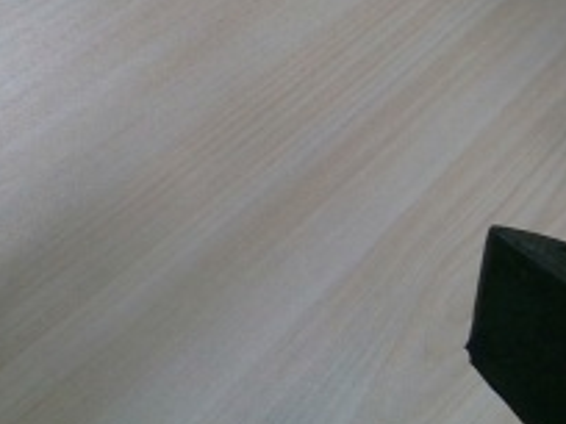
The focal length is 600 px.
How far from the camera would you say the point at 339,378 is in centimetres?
17.1

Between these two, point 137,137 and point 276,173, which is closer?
point 137,137

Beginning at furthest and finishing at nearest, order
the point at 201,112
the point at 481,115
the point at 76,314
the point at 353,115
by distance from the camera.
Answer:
the point at 481,115
the point at 353,115
the point at 201,112
the point at 76,314

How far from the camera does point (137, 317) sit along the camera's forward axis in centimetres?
14.1

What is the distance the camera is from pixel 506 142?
0.718 feet

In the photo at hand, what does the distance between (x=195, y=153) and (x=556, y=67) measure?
0.490ft

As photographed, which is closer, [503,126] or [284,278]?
[284,278]

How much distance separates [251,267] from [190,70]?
0.178 feet

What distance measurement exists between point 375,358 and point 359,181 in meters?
0.051

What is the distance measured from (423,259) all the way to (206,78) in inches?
3.36

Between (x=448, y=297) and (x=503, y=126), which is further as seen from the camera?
(x=503, y=126)

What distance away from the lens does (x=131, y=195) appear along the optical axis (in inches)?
5.67

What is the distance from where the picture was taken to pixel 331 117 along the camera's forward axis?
18.0 centimetres

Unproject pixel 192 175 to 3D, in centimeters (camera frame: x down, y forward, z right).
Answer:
(-0.9, 15.4, -2.4)

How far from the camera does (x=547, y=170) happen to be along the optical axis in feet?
0.751

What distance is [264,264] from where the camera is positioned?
0.162 meters

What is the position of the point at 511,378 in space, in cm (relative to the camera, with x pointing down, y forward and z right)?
(2.5, 9.7, 3.3)

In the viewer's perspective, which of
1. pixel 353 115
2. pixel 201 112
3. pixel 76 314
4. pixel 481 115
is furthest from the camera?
pixel 481 115

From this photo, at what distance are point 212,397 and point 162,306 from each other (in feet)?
0.087

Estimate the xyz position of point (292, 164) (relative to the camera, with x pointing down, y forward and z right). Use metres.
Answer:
(-0.013, 0.171, 0.002)

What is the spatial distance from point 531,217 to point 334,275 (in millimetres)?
84

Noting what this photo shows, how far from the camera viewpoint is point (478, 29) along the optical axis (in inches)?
8.60

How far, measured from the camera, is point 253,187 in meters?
0.163
